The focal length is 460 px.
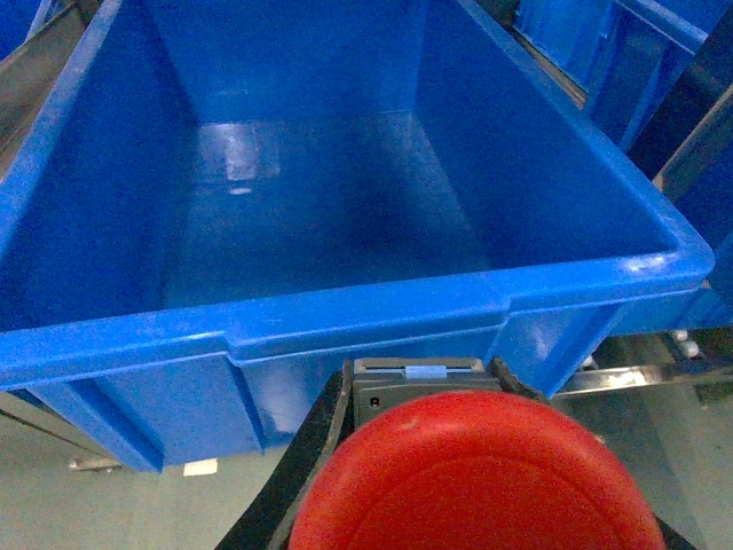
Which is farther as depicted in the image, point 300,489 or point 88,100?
point 88,100

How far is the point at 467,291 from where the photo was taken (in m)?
0.20

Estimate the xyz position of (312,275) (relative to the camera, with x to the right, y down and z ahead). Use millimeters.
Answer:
(-63, -10, 457)

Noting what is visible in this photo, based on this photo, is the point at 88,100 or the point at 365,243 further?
the point at 365,243

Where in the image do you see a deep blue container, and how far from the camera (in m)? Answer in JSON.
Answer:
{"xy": [345, 322], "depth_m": 0.189}

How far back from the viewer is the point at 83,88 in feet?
1.08

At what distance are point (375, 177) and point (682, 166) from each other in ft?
1.04

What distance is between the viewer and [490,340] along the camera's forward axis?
0.23m

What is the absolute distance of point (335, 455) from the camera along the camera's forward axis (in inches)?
2.53

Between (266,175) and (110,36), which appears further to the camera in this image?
(266,175)

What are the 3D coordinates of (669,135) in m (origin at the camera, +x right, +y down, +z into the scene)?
(0.211, -0.108, 0.332)

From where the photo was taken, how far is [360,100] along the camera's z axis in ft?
2.04

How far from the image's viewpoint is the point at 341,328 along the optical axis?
188mm

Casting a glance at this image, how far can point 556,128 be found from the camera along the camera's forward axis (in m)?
0.32

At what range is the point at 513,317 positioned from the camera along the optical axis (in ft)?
0.76

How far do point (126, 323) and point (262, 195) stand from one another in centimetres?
36.4

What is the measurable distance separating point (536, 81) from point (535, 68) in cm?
2.1

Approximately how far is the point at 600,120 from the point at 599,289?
0.48m

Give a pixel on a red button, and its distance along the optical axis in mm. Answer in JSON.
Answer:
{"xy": [475, 482], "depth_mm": 61}
